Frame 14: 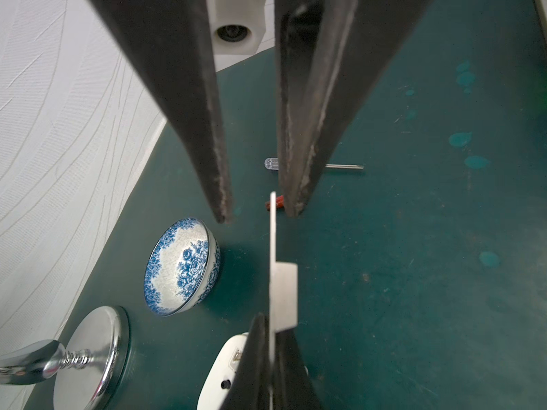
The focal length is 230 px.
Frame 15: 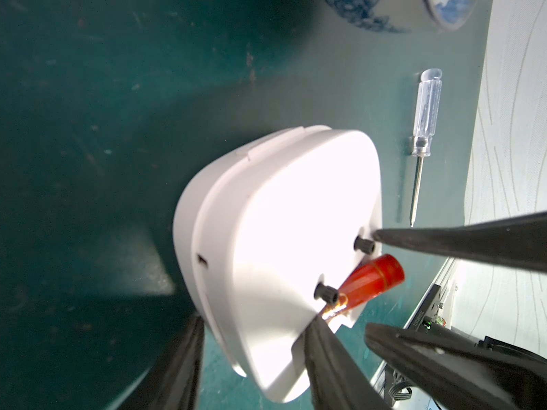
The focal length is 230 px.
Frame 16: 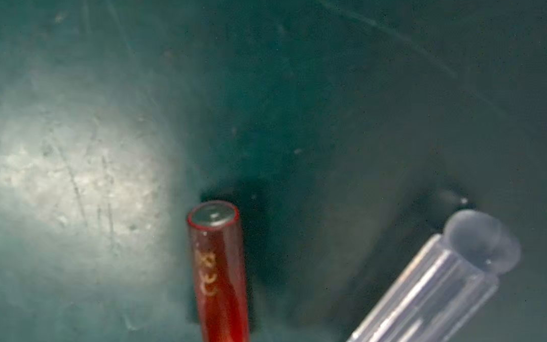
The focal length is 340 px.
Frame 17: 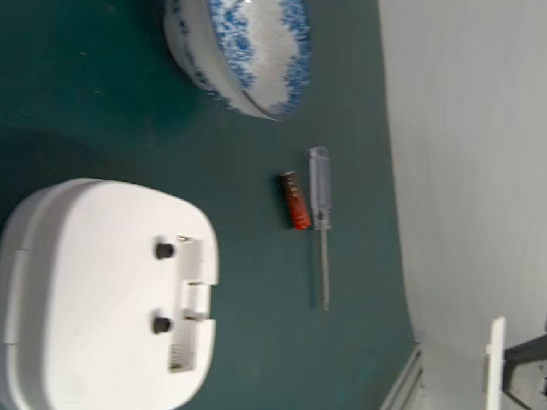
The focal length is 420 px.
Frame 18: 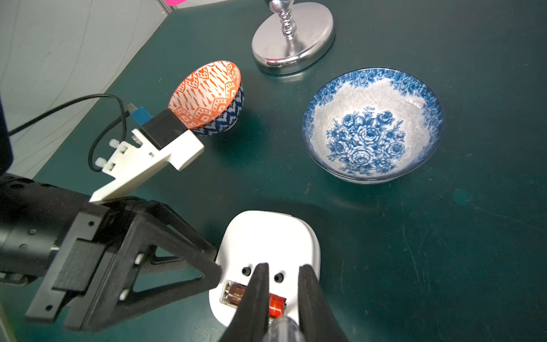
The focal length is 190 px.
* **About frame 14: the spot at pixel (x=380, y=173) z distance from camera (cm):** 25
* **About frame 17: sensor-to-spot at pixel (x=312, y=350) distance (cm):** 38
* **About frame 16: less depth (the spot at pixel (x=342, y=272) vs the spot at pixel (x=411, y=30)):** spot at pixel (x=411, y=30)
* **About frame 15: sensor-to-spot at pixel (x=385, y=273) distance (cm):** 12
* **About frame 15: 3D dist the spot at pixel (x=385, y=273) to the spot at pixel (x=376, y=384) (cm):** 24
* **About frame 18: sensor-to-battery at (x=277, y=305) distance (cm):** 15
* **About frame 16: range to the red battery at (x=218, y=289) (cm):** 9
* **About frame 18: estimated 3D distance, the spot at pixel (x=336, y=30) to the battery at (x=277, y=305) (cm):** 40
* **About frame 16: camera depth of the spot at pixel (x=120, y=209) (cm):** 9
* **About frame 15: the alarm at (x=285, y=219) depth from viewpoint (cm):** 7
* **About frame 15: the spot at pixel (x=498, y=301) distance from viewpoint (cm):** 56
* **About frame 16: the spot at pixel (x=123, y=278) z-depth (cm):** 10
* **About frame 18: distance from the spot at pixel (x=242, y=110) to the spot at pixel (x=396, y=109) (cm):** 22
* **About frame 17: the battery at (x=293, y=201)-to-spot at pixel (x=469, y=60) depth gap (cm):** 29
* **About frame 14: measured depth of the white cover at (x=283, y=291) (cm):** 8
